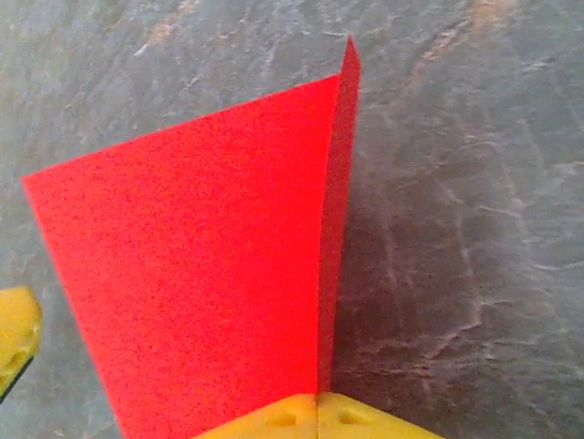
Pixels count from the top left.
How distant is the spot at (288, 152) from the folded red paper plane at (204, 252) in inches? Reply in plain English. I get 1.3 inches.
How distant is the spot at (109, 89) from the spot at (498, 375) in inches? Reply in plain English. I get 9.5 inches.
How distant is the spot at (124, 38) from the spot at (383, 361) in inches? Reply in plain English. I get 8.5 inches.
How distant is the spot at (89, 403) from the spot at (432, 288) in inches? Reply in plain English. I get 8.4 inches.
